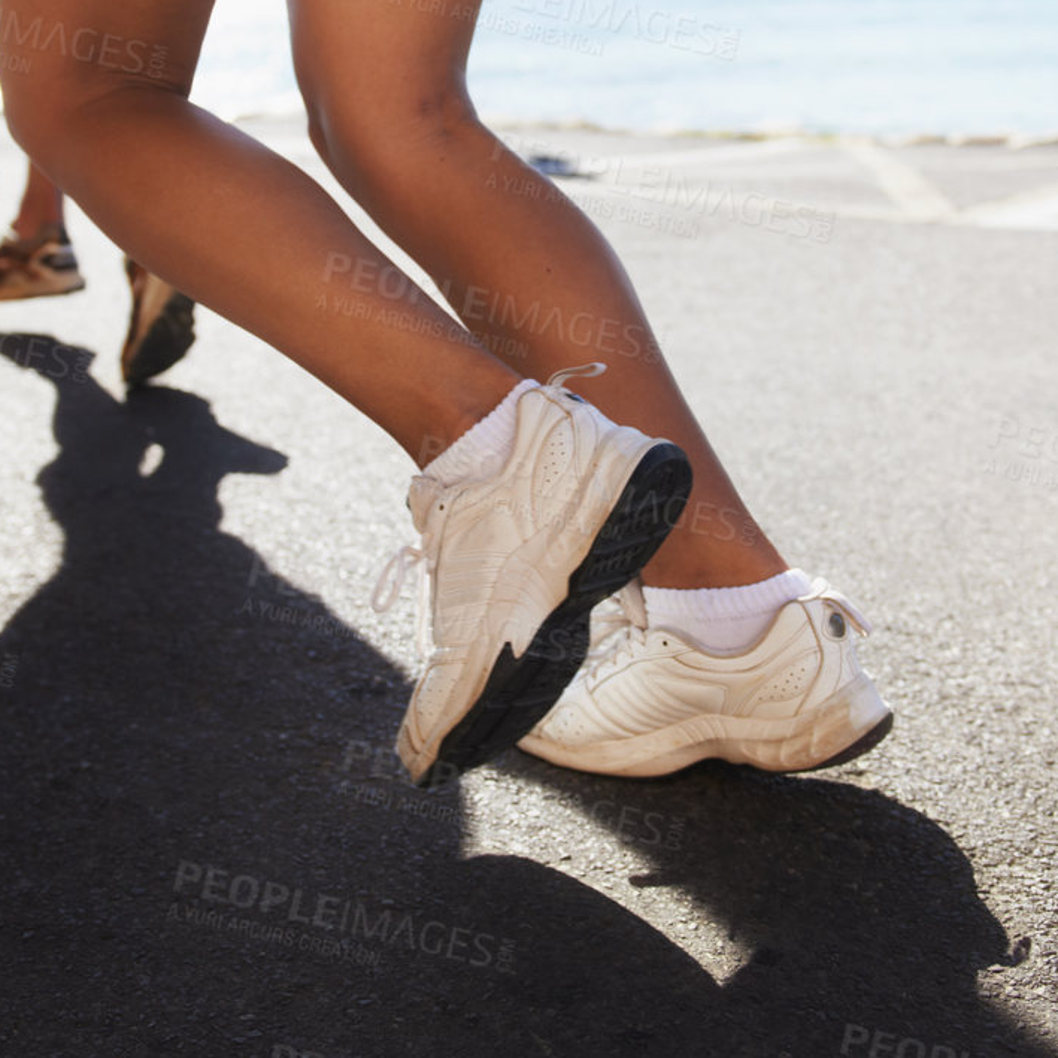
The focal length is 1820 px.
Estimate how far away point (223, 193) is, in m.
0.99
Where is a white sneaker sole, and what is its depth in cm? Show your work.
Pixel: (737, 742)
Endpoints: (523, 749), (890, 722)
Size in pixels = √((890 - 523)² + (749 - 722)²) = 368 px
Physical size ≈ 21.1 cm
Depth = focal length × physical size / size in pixels = 1820 × 21.1 / 368 = 104.4 cm
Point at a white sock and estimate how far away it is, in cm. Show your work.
Pixel: (727, 609)
Endpoints: (649, 623), (818, 594)
Size in pixels = √((818 - 649)² + (623 - 594)²) = 171 px
Physical size ≈ 9.8 cm
Depth = focal length × physical size / size in pixels = 1820 × 9.8 / 171 = 104.3 cm
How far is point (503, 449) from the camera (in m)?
0.94
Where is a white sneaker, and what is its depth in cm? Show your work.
Pixel: (526, 570)
Endpoints: (412, 772), (597, 364)
Size in pixels = √((597 - 412)² + (772 - 364)²) = 448 px
Physical size ≈ 23.3 cm
Depth = focal length × physical size / size in pixels = 1820 × 23.3 / 448 = 94.7 cm
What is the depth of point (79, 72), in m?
0.99
